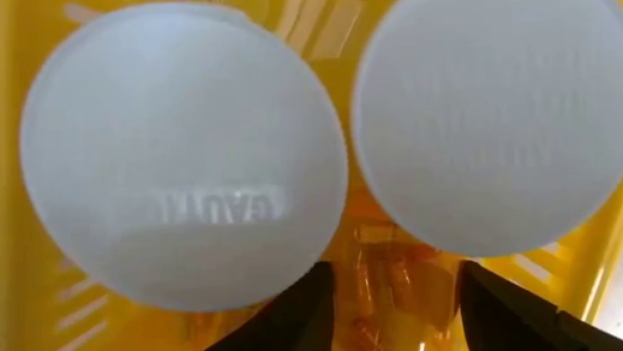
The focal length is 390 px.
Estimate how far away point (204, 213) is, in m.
0.057
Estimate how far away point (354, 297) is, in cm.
10.5
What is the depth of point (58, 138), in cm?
5.1
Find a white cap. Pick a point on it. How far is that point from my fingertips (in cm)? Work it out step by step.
Where the fingertips would meet: at (403, 277), depth ≈ 10.9 cm
White cap: at (184, 155), depth ≈ 5.4 cm
Forward = object depth - fingertip depth = 5.4 - 10.9 = -5.5 cm
Right of the fingertips ≈ -3.6 cm
Down from the fingertips ≈ -2.6 cm
Total distance = √(forward² + right² + down²) = √((-5.5)² + (-3.6)² + (-2.6)²) = 7.1 cm
